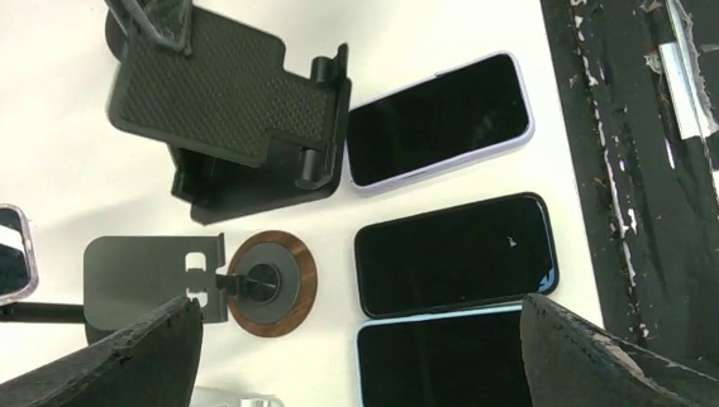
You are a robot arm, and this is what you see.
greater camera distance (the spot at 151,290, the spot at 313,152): The spot at 151,290.
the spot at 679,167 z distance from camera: 14.0 inches.
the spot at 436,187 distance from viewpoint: 17.0 inches.
